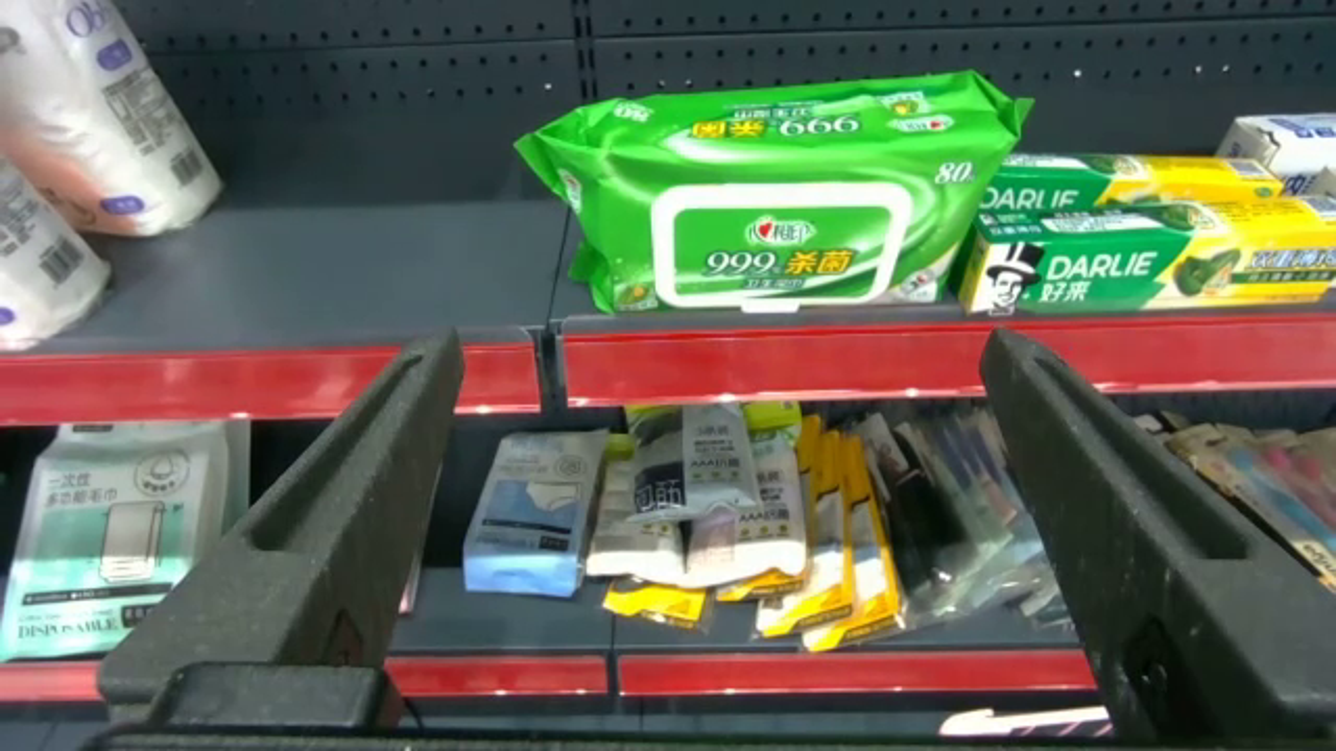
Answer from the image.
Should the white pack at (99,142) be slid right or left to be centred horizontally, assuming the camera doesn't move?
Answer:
right
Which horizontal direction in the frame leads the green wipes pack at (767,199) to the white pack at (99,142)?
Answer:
left
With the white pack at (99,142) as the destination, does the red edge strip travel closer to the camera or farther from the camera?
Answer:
closer
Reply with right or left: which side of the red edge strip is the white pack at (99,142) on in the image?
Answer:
left
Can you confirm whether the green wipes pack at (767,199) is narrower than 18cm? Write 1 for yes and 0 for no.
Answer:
1
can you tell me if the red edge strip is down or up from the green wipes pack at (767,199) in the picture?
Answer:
down
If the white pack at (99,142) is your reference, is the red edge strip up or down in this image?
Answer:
down
